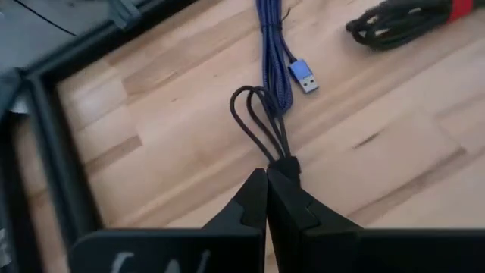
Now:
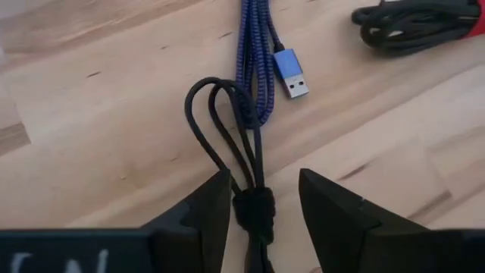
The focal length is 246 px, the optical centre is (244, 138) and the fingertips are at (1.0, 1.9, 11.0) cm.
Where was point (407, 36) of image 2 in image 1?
[393, 31]
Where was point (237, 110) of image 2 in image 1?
[265, 105]
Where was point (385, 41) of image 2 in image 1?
[375, 39]
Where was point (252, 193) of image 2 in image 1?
[282, 159]
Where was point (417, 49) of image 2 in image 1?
[408, 39]
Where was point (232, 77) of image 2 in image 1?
[261, 85]
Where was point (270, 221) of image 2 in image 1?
[298, 178]
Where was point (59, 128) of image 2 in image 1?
[157, 134]
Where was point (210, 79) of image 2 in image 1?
[245, 87]
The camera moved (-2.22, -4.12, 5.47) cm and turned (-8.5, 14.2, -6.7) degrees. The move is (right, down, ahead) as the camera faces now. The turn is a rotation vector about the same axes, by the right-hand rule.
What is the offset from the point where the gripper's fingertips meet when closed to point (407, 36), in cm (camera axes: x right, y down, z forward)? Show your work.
Match in image 1: (393, 31)
Lens distortion: small
Corrected for the turn = (393, 31) rotated by (8.5, -14.2, 6.7) degrees = (339, 15)
Parallax in x = 339 - 407 = -68 px
Pixels from centre = 339 - 244 = 95 px
Depth = (focal length × move right - pixels from centre × move ahead) / parallax = (246 × (-2.22) - 95 × 5.47) / (-68) = (-546.12 - 519.65) / (-68) = -1065.77 / (-68) = 15.7 cm
Right of the camera = (x - centre x) × depth / focal length = (407 - 244) × 15.7 / 246 = 10.4 cm
Down from the camera = (y - centre y) × depth / focal length = (36 - 138) × 15.7 / 246 = -6.5 cm
Offset = (right, down, depth) - fingertips = (10.4, -6.5, 15.7) - (1.0, 1.9, 11.0) = (9.4, -8.4, 4.7) cm
If I closed now, would that point be between the fingertips? no
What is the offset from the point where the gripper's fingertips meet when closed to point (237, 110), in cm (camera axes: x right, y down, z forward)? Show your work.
Match in image 1: (265, 105)
Lens distortion: small
Corrected for the turn = (265, 105) rotated by (8.5, -14.2, 6.7) degrees = (209, 65)
Parallax in y = 65 - 110 = -45 px
Pixels from centre = 65 - 138 = -73 px
Depth = (focal length × move down - pixels from centre × move ahead) / parallax = (246 × (-4.12) - (-73) × 5.47) / (-45) = (-1013.52 - (-399.31)) / (-45) = -614.21 / (-45) = 13.6 cm
Right of the camera = (x - centre x) × depth / focal length = (237 - 244) × 13.6 / 246 = -0.4 cm
Down from the camera = (y - centre y) × depth / focal length = (110 - 138) × 13.6 / 246 = -1.5 cm
Offset = (right, down, depth) - fingertips = (-0.4, -1.5, 13.6) - (1.0, 1.9, 11.0) = (-1.4, -3.4, 2.6) cm
If I closed now, would that point be between the fingertips? no
